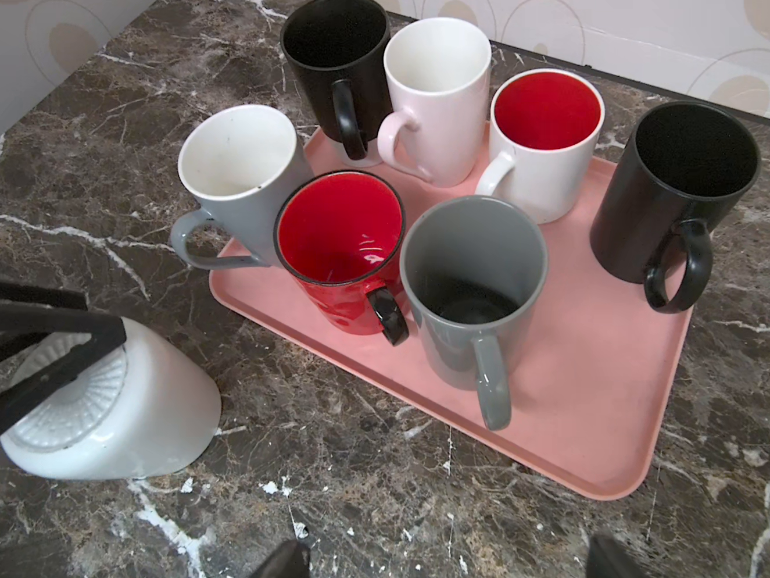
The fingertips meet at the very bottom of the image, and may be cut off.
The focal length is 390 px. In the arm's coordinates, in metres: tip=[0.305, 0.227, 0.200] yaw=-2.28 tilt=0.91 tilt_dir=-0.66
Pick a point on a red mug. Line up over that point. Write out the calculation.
Red mug: pixel (339, 221)
Spot straight below the gripper: (463, 545)
Gap right in the image ≈ -0.091 m
Gap up in the image ≈ 0.208 m
Image right, in the arm's axes = (cos(yaw), sin(yaw)) = (cos(-2.28), sin(-2.28)) = (-0.651, -0.759)
Image up, in the arm's axes = (-sin(yaw), cos(yaw)) = (0.759, -0.651)
Move = gap right · image right + gap up · image up = -0.091 · (-0.651, -0.759) + 0.208 · (0.759, -0.651) = (0.217, -0.066) m
Target = tip + move = (0.305, 0.227) + (0.217, -0.066) = (0.522, 0.161) m
Length of the move = √(0.217² + (-0.066)²) = 0.227 m
Already lined up (within 0.02 m)? 0.227 ≥ 0.02, so no
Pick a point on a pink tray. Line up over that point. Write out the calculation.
Pink tray: pixel (595, 371)
Spot straight below the gripper: (463, 545)
Gap right in the image ≈ 0.103 m
Gap up in the image ≈ 0.113 m
Image right, in the arm's axes = (cos(yaw), sin(yaw)) = (cos(-2.28), sin(-2.28)) = (-0.651, -0.759)
Image up, in the arm's axes = (-sin(yaw), cos(yaw)) = (0.759, -0.651)
Move = gap right · image right + gap up · image up = 0.103 · (-0.651, -0.759) + 0.113 · (0.759, -0.651) = (0.019, -0.152) m
Target = tip + move = (0.305, 0.227) + (0.019, -0.152) = (0.324, 0.075) m
Length of the move = √(0.019² + (-0.152)²) = 0.153 m
Already lined up (within 0.02 m)? 0.153 ≥ 0.02, so no
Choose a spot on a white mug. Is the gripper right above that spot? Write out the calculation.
White mug: pixel (436, 54)
Spot straight below the gripper: (463, 545)
Gap right in the image ≈ -0.016 m
Gap up in the image ≈ 0.332 m
Image right, in the arm's axes = (cos(yaw), sin(yaw)) = (cos(-2.28), sin(-2.28)) = (-0.651, -0.759)
Image up, in the arm's axes = (-sin(yaw), cos(yaw)) = (0.759, -0.651)
Move = gap right · image right + gap up · image up = -0.016 · (-0.651, -0.759) + 0.332 · (0.759, -0.651) = (0.262, -0.204) m
Target = tip + move = (0.305, 0.227) + (0.262, -0.204) = (0.567, 0.023) m
Length of the move = √(0.262² + (-0.204)²) = 0.332 m
Lined up (within 0.02 m)? 0.332 ≥ 0.02, so no
